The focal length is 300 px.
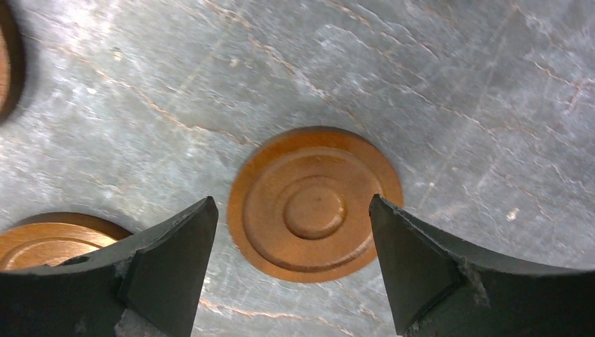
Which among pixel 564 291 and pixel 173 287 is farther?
pixel 173 287

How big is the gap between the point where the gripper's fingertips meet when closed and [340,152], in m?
0.045

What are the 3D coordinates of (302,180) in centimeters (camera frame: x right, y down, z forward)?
(0.4, 0.6, 18.0)

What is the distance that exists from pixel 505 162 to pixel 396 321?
0.471 ft

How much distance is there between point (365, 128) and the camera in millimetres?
179

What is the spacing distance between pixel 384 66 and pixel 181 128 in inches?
4.61

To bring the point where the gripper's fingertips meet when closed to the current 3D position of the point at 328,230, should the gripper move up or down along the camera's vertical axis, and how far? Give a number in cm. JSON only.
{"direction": "down", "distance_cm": 2.3}

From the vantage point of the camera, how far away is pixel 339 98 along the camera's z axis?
6.69 inches

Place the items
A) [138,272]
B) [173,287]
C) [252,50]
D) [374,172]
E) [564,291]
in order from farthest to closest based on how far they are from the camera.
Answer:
[374,172]
[252,50]
[173,287]
[138,272]
[564,291]

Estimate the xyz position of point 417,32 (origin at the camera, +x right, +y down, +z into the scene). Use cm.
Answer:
(6.4, -7.2, 15.9)

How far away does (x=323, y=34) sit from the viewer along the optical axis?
6.12 inches

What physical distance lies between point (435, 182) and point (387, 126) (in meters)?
0.054

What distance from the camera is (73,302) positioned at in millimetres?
54

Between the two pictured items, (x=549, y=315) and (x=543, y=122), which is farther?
(x=543, y=122)

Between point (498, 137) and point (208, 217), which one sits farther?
point (498, 137)

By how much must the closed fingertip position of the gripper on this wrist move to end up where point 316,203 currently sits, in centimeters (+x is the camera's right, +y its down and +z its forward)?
(1.5, 0.4, 4.1)

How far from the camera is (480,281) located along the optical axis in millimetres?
61

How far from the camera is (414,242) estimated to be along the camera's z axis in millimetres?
95

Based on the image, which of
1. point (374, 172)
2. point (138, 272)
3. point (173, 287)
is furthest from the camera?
point (374, 172)

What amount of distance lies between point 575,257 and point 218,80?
0.298 meters

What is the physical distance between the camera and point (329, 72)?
163 millimetres

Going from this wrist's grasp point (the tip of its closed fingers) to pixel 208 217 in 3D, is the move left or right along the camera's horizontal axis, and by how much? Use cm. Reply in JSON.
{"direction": "left", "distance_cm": 3.7}

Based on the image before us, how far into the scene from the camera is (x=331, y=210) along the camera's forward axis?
193 mm

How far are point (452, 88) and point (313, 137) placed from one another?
3.35 inches

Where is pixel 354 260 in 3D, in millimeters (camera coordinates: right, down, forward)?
(40, 63, 208)

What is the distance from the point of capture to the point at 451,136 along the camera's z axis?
18.5cm

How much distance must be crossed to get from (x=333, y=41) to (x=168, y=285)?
0.134m
